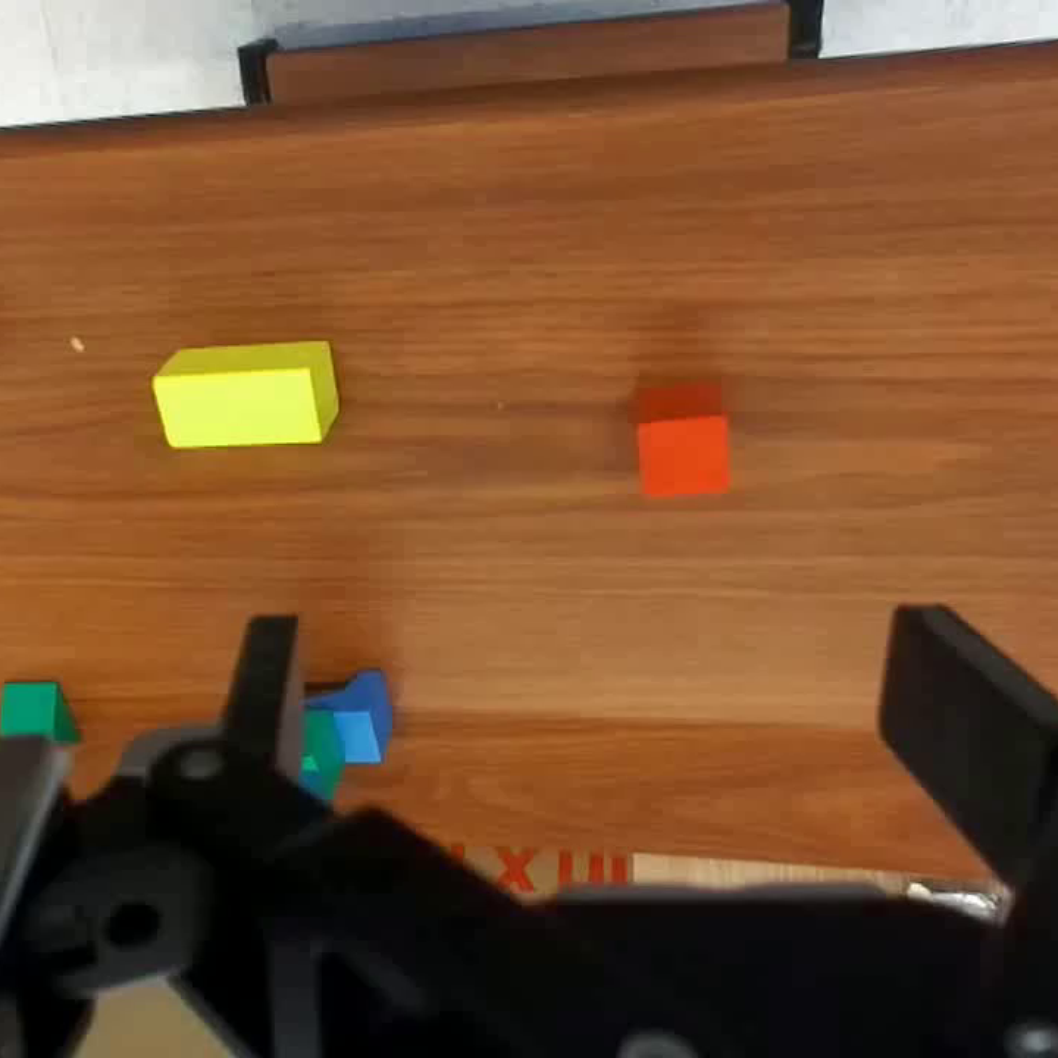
Tell me the distance from the camera to the orange cube. (Unit: cm) No need to be exact. Write numbers in words.
Answer:
Thirty-eight centimetres.
Width of the yellow block please. (Unit: cm) No need to be exact. Write numbers in words.
Answer:
Four centimetres.
Could you tell me the width of the orange cube, in cm? No need to be exact. Write numbers in words.
Answer:
Three centimetres.
